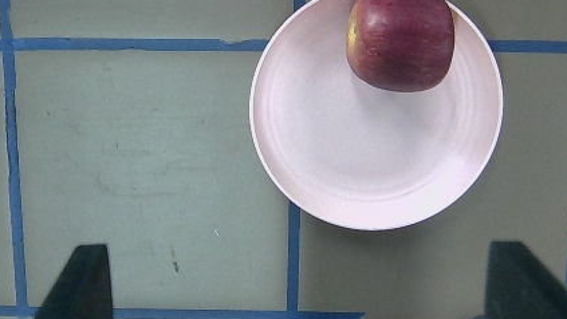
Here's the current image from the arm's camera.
How far is the apple seen at <398, 38> from the end of the gripper fingers, in cm? Number only.
29.6
Is the plate seen at <375, 170> positioned to the left or right of the gripper in this frame?
right
How far away does the plate seen at <375, 170> sit from the point where this was shot, in cm? Number only.
52.3
